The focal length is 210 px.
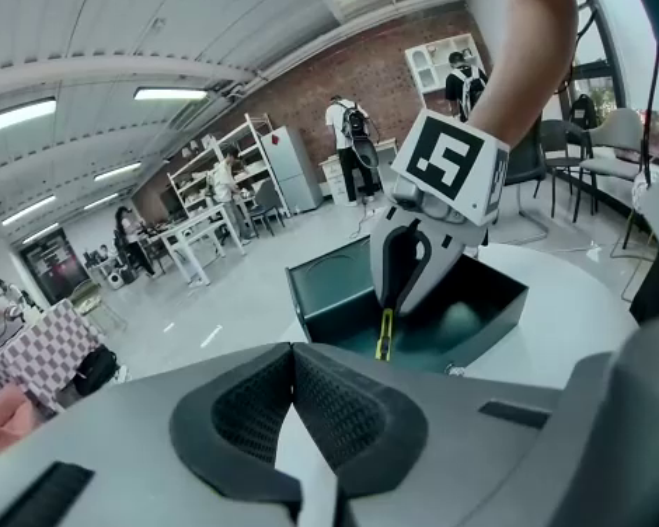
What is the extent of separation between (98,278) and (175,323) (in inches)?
317.83

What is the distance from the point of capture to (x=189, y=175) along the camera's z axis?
5.811m

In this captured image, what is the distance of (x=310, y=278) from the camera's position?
1.544 ft

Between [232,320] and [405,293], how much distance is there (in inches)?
98.46

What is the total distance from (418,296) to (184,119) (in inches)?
286.33

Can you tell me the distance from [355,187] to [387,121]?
73.57 inches

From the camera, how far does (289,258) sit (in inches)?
134.73

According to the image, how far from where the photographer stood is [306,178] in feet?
16.801

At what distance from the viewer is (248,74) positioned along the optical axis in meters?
4.041

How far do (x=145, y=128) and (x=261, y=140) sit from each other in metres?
3.598

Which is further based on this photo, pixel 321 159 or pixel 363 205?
pixel 321 159

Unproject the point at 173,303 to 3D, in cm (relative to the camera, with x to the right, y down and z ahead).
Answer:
(-272.8, 78.7, 313.0)

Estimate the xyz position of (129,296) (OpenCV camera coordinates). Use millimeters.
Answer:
(-5184, 1043, 4117)

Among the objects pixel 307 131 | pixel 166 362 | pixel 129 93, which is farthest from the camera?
pixel 307 131

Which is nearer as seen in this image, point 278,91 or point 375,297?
point 375,297

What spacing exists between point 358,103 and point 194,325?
5.758m

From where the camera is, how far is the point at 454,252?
260mm

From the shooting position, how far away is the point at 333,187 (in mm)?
5033

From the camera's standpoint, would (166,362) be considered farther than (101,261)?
No

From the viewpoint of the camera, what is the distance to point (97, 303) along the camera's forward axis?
2.278m

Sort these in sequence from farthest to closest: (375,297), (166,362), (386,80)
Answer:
(386,80) > (166,362) > (375,297)

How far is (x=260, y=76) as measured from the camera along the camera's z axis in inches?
152.89

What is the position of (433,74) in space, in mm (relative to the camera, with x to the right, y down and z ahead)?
(2405, -3849, 3346)
